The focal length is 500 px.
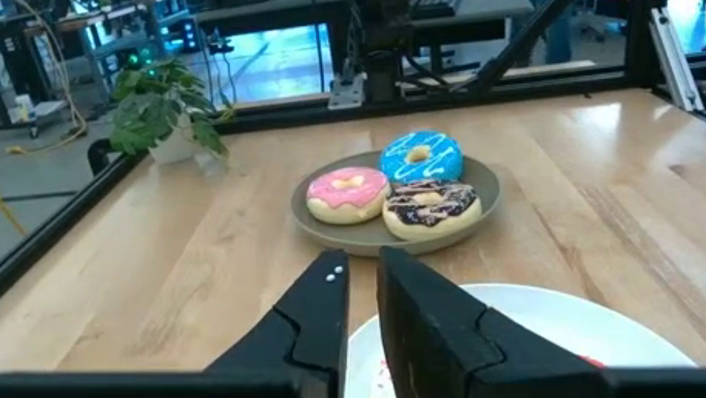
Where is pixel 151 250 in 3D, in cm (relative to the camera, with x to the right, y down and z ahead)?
(-19.6, 5.0, 47.4)

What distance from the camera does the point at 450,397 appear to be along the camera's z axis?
6.8cm

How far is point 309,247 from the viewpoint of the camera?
0.446 metres

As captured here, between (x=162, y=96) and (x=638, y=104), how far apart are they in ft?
2.007

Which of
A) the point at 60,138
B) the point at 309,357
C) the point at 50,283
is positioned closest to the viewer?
the point at 309,357

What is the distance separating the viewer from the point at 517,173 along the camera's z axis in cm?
52.2

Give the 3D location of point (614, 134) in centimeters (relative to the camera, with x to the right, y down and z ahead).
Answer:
(29.0, -7.2, 57.6)

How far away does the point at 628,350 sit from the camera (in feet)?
0.945

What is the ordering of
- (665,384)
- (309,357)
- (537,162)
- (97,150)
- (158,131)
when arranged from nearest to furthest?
(665,384) → (309,357) → (537,162) → (158,131) → (97,150)

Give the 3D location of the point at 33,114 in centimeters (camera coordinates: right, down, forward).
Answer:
(-241.3, -63.0, 352.6)

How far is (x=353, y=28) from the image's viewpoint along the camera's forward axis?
687 millimetres

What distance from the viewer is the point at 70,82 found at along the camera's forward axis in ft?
11.945

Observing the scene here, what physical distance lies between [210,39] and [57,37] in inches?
116.82

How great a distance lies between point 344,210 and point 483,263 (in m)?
0.129

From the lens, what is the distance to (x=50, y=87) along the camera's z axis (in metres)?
3.616

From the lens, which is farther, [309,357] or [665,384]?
[309,357]

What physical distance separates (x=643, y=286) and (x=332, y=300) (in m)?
0.342

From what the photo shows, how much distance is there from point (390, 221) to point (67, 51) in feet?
13.201

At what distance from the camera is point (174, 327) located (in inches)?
14.61

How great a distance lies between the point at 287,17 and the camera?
1166 mm

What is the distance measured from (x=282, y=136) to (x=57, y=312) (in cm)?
39.2
